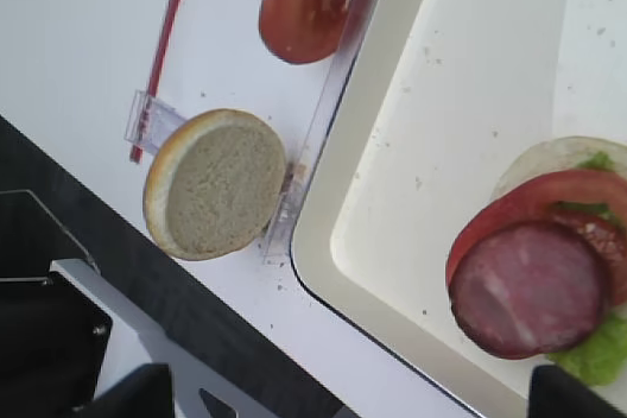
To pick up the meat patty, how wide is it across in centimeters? ~6.1 centimeters
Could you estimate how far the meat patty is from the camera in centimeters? ~22.6 centimeters
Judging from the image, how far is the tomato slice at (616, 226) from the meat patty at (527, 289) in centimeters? ~4.1 centimeters
